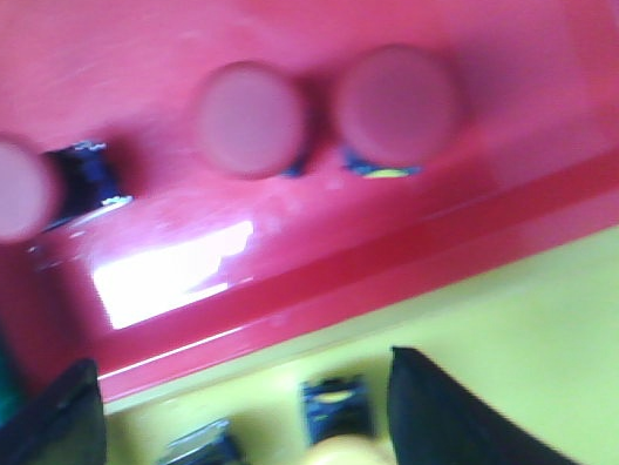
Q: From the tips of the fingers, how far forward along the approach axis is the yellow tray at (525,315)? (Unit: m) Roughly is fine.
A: About 0.13 m
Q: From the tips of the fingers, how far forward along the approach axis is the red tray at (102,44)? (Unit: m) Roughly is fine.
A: About 0.18 m
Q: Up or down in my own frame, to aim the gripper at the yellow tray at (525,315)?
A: Down
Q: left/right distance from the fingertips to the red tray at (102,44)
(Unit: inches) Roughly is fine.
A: 3 in left
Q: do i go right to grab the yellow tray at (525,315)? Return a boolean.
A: True
